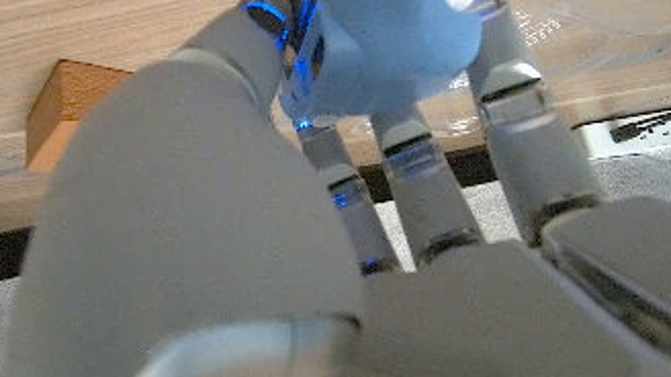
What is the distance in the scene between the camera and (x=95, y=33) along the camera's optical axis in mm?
239

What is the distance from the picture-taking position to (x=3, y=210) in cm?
50.5

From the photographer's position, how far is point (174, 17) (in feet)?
0.806

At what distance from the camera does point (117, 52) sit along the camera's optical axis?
0.858 ft

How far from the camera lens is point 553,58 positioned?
429 mm

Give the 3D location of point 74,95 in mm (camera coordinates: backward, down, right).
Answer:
(-253, -53, -161)

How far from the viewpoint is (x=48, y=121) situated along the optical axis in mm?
265

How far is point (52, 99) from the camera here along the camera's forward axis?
26.1cm

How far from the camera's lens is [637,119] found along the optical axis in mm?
692

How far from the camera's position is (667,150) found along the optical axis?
0.712 meters
